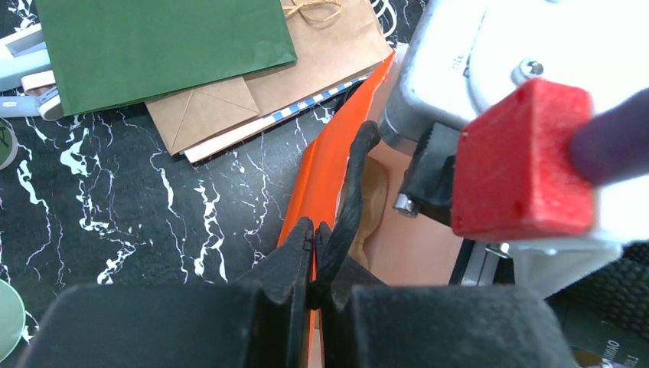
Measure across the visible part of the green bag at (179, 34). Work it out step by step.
Actual size ≈ 26.6 cm
Edges: (50, 58), (284, 16)
Size in the image = √((284 - 50)² + (58 - 16)²) = 238 px
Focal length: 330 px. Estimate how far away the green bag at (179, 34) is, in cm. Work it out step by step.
Distance from the camera = focal length × actual size / size in the image = 330 × 26.6 / 238 = 36.9 cm
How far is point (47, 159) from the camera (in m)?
0.383
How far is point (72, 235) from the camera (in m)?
0.381
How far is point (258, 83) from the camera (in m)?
0.405
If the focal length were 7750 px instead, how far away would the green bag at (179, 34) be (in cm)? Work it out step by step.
Distance from the camera = focal length × actual size / size in the image = 7750 × 26.6 / 238 = 866.2 cm
